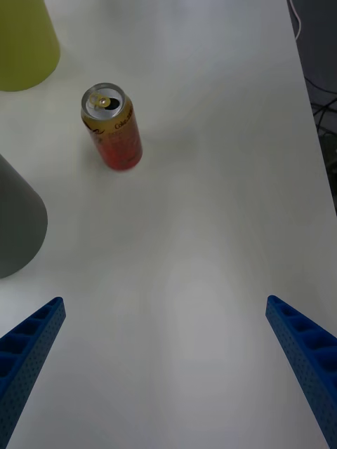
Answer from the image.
When you look at this photo, can you tell me which of the two, the can at (113, 128) or the green bin at (25, 42), is positioned farther away from the camera that took it?
=> the green bin
Tell me how far into the scene the gray bin at (17, 225) sits, measured from the camera. Round it.
=> ~13 inches
Test: the can at (113, 128) width greater than 4 inches? Yes or no?
=> no
Let me check the distance from the can at (113, 128) to the gray bin at (17, 225). Round it.
=> ~7 inches
